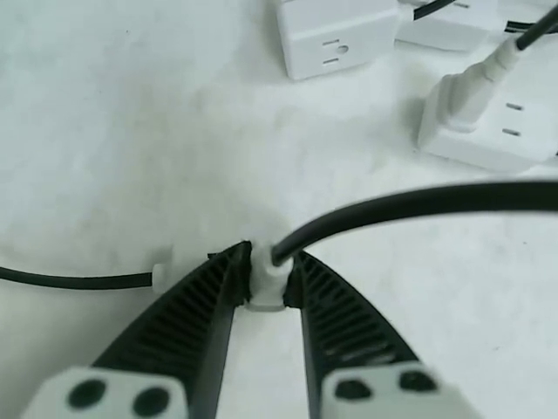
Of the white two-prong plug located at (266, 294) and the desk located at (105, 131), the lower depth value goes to the white two-prong plug.
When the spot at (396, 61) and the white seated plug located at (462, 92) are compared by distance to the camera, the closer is the white seated plug located at (462, 92).
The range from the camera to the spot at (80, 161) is 17.2 centimeters.
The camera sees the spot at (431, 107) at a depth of 17.0 centimeters.
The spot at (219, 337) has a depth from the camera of 10.2 centimeters.
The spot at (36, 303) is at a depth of 15.7 centimeters.
